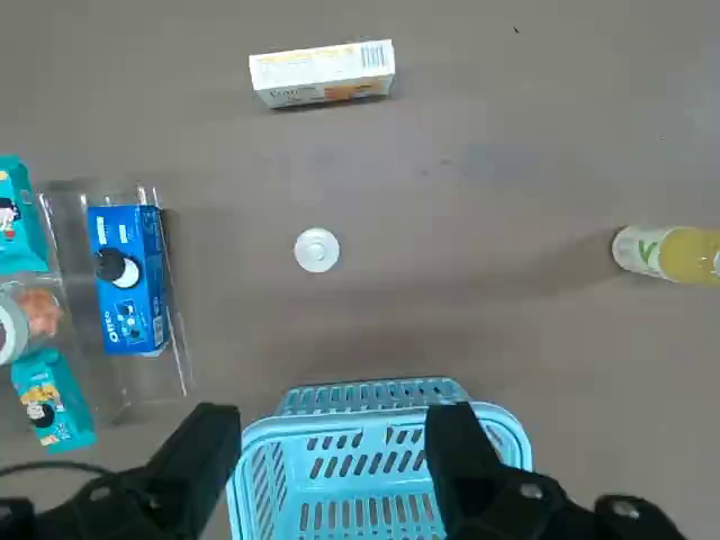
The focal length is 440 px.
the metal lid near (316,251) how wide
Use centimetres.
6.2 cm
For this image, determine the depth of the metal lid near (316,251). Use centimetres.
58.2 cm
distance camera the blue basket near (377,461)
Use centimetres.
63.8 cm
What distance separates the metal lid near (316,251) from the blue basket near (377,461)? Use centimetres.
32.3 cm
